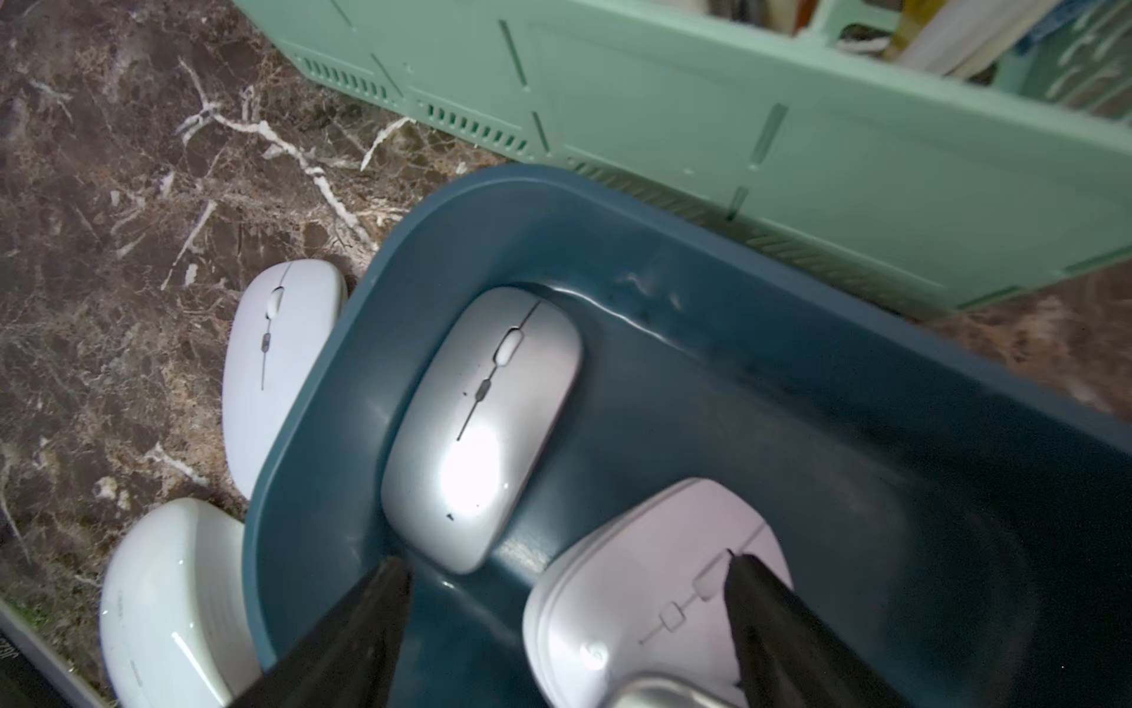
est. distance the white mouse seen at <292, 301> to the grey mouse seen at <497, 382> - 10.8 cm
the white mouse seen at <292, 301> depth (from camera) - 18.2 cm
gripper opening for the grey mouse seen at <497, 382> - 5.6 cm
